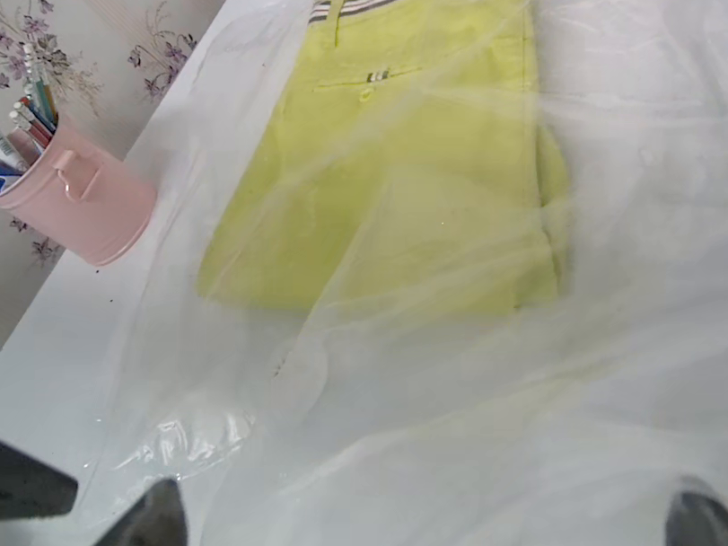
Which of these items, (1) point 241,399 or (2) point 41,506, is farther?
(1) point 241,399

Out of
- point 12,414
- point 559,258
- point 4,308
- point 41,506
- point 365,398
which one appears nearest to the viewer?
point 41,506

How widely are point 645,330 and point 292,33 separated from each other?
47.7 centimetres

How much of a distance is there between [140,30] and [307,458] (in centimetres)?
60.1

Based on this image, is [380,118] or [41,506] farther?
[380,118]

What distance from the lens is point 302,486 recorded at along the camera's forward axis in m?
0.39

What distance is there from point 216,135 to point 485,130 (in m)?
0.31

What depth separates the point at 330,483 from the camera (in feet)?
1.23

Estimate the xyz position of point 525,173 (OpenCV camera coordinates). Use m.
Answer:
(0.108, -0.063, 0.391)

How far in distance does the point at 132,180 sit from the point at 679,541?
1.899ft

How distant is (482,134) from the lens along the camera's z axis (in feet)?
1.37

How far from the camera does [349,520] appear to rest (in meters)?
0.36

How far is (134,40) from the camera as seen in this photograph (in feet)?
2.51

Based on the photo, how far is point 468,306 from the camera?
1.228ft

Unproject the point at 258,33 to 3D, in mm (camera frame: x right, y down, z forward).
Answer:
(-120, -257, 671)

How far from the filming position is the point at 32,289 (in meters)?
0.73

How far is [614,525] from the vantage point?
0.946 ft

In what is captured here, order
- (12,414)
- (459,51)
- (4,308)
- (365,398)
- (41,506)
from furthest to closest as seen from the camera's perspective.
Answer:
(4,308) → (12,414) → (459,51) → (365,398) → (41,506)

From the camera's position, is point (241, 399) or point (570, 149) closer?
point (570, 149)

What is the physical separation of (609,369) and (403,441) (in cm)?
12.1

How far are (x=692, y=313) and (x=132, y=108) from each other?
698mm

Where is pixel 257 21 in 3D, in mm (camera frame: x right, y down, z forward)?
(-125, -278, 688)

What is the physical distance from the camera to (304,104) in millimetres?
514
